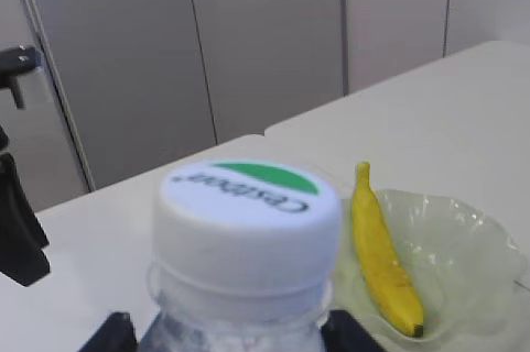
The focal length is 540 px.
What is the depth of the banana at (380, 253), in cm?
56.7
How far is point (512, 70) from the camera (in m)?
1.01
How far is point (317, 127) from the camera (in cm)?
92.6
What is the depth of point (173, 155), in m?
1.69
